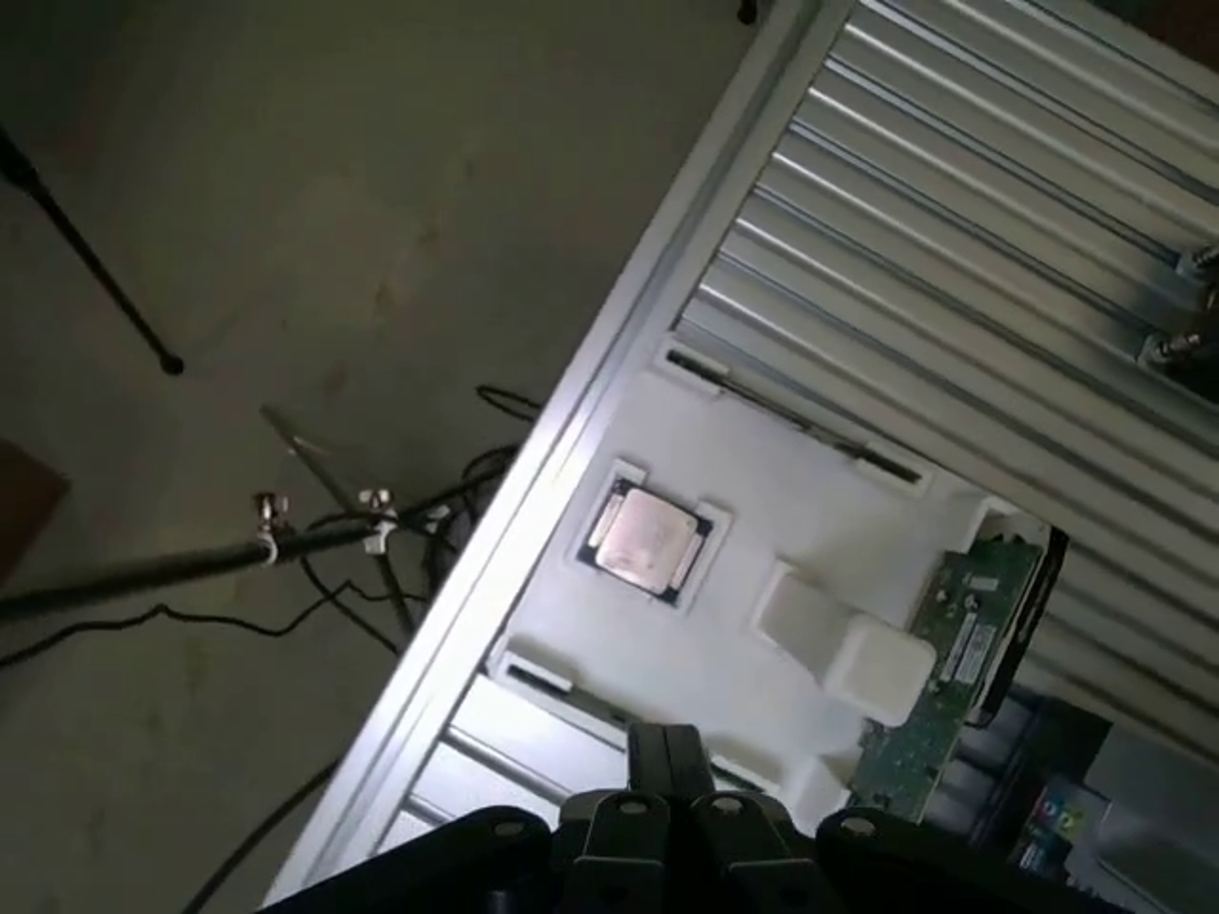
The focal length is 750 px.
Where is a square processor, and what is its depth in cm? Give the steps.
Location: (644, 541)
Endpoints: (596, 516), (691, 563)
Apparent size = √((691 − 596)² + (563 − 516)²) = 106 px
Physical size ≈ 5.2 cm
Distance = focal length × physical size ÷ apparent size = 750 × 5.2 ÷ 106 = 36.8 cm
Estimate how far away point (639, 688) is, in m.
0.37
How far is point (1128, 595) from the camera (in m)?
0.39
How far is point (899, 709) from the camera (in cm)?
23.2
